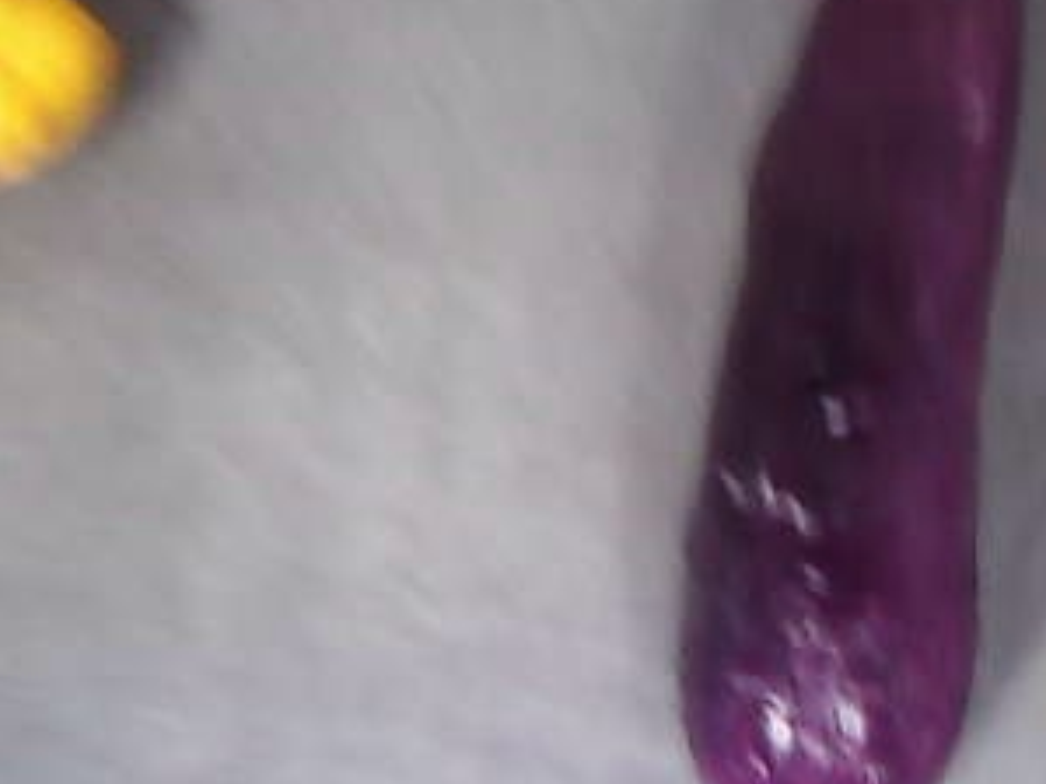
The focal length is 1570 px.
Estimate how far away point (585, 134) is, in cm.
24.0
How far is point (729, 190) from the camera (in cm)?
23.6
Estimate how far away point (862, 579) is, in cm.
19.7
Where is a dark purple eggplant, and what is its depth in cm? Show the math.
Location: (827, 547)
Edges: (737, 312), (985, 336)
Apparent size = sqrt((985 - 737)**2 + (336 - 312)**2) = 249 px
Actual size ~ 3.2 cm
Distance = focal length * actual size / apparent size = 1570 * 3.2 / 249 = 20.2 cm
